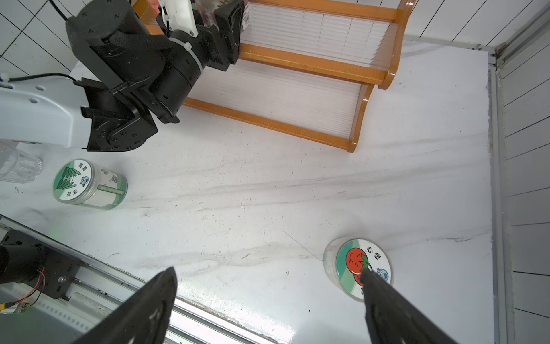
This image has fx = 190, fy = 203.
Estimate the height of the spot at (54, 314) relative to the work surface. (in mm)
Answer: 0
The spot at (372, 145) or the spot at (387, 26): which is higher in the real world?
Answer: spot at (387, 26)
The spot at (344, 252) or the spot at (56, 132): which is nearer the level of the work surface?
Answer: spot at (344, 252)
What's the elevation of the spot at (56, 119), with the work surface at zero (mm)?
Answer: 240
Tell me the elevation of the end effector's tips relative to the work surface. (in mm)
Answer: 294
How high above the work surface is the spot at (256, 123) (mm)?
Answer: 15
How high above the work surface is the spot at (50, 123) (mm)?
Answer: 239
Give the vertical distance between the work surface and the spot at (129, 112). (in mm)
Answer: 202
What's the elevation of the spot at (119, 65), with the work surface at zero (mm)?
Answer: 255
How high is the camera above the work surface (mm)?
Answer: 400
